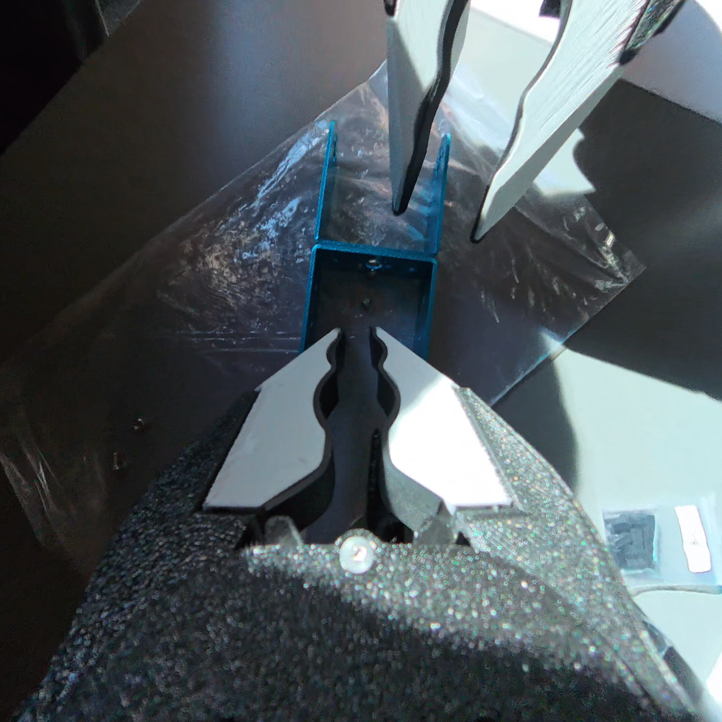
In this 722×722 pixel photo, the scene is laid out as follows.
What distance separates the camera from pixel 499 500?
0.064 meters

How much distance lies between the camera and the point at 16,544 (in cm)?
14.7

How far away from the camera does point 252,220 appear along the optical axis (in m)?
0.161

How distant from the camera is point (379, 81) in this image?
0.548ft

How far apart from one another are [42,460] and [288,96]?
8.96 inches

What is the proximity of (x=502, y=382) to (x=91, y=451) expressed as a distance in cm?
21.1

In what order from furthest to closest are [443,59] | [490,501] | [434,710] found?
[443,59] > [490,501] > [434,710]

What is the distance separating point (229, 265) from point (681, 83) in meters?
0.269

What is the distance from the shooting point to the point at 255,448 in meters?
0.076

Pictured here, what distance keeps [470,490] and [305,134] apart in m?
0.189

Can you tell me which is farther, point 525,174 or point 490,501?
point 525,174

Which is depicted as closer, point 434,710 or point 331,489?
point 434,710

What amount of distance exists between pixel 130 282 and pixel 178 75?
0.382 feet

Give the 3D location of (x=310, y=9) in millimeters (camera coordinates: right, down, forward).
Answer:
(-28, -196, 169)

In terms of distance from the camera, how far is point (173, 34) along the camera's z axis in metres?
0.166

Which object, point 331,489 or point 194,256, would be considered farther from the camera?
point 194,256

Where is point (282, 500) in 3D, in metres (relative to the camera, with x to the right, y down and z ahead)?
(-0.017, 0.030, 0.064)

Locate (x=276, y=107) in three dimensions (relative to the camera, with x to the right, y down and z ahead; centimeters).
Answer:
(-4.6, -13.8, 16.5)

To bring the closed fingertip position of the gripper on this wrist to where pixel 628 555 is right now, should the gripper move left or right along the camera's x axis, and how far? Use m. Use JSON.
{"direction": "right", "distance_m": 0.134}

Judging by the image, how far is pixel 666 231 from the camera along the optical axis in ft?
0.537

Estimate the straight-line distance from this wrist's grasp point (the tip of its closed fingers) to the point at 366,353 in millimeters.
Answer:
13

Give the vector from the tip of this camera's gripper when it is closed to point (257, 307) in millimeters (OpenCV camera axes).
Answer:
(-54, -13, 6)

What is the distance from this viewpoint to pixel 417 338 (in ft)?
0.502

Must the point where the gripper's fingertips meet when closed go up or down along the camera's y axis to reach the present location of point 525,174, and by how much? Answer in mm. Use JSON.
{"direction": "up", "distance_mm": 56}

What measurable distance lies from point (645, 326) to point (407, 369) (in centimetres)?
14.8

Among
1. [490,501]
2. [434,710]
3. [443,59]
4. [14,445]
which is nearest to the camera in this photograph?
[434,710]

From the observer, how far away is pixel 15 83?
0.518 feet
